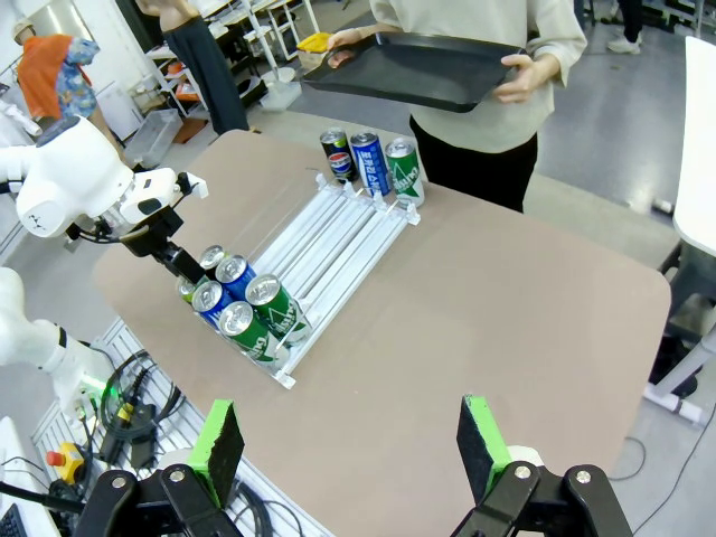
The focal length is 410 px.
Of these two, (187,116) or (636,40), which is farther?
(187,116)

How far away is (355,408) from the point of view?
0.57 m

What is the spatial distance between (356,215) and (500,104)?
1.253 feet

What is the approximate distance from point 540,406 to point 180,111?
3.47 meters

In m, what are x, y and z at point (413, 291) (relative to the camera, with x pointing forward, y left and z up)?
(0.651, -0.088, -0.020)

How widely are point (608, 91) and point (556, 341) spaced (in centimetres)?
253.3

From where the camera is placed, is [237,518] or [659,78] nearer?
[237,518]

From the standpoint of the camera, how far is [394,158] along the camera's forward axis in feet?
2.15

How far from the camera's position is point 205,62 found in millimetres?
2125

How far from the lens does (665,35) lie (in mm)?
2492

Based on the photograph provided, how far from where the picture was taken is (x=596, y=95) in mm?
2166

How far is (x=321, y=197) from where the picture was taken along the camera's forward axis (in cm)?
82.5

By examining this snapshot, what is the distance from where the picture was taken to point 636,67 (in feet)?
7.44

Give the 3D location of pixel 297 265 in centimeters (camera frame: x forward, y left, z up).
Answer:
(73.7, 11.2, 2.4)

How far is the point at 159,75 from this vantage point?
2803 mm

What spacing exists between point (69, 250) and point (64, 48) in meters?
1.60

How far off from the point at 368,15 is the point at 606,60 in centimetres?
242.8

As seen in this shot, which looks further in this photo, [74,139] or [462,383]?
[462,383]

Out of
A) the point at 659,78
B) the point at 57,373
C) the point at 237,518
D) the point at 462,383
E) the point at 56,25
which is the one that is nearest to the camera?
the point at 462,383

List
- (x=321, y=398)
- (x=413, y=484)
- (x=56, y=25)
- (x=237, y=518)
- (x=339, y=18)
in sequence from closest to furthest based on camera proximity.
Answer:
1. (x=413, y=484)
2. (x=321, y=398)
3. (x=237, y=518)
4. (x=56, y=25)
5. (x=339, y=18)

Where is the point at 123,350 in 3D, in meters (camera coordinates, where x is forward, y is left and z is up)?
(0.932, 0.614, -0.188)

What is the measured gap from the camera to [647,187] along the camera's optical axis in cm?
168.6

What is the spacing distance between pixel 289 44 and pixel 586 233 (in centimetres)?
304.7
